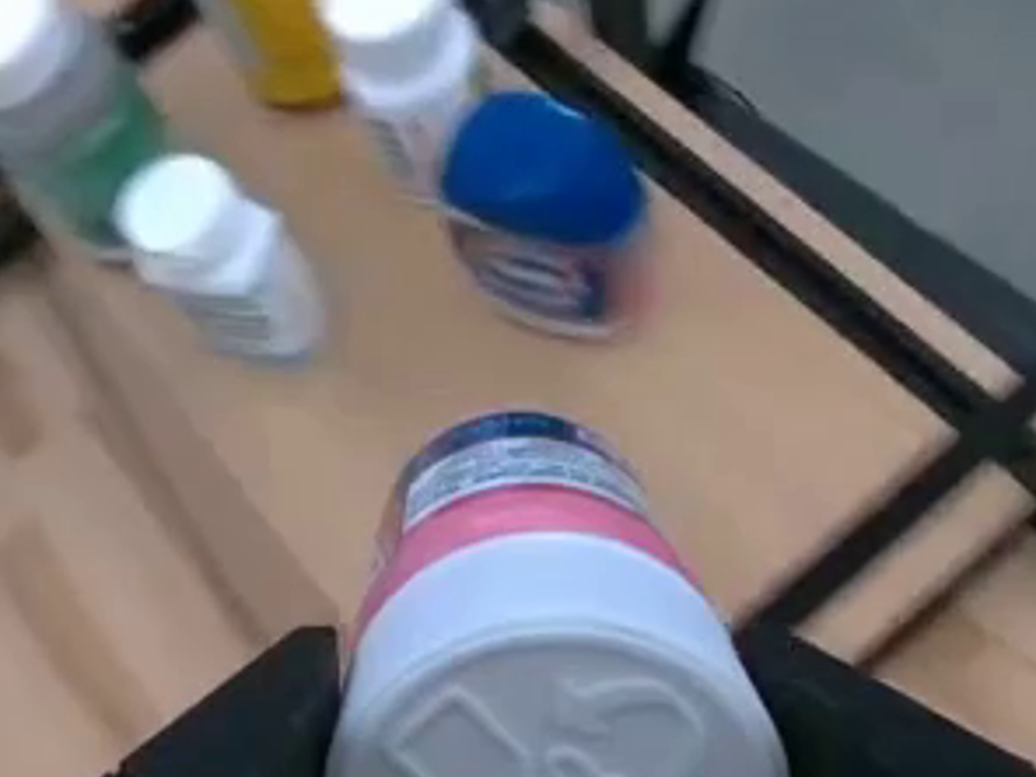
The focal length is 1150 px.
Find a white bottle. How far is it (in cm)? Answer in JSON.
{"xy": [215, 246], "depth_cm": 38.7}
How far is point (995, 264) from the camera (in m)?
1.35
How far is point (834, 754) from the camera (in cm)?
8.4
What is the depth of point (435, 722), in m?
0.09
